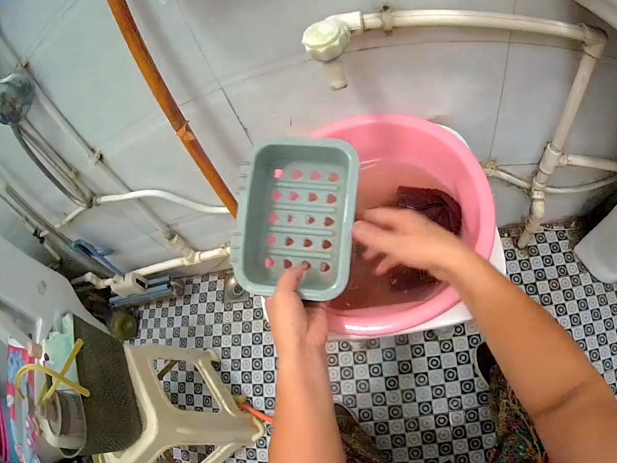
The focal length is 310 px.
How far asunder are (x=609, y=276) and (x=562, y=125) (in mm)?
515

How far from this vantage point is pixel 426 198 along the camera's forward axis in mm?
454

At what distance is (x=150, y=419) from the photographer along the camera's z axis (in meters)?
0.481

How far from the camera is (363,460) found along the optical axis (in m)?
0.321

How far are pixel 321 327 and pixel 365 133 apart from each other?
348mm

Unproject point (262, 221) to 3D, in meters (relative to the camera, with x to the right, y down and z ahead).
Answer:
(-0.059, -0.013, 0.394)

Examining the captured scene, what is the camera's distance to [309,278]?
0.387 metres

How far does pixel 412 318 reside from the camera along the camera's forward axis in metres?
0.358

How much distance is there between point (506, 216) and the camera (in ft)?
2.450

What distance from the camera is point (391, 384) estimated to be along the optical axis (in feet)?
2.244

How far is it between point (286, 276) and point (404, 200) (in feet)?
0.804

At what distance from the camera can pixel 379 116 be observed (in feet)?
1.590

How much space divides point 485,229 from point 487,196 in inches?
1.92

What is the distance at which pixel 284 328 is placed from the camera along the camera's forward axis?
0.297 metres

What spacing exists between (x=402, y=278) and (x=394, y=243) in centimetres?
13.8

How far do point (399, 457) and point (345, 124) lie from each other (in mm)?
746

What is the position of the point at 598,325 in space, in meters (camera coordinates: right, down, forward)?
(0.756, 0.240, 0.536)

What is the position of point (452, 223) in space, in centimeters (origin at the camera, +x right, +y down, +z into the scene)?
(20.7, -1.5, 42.1)
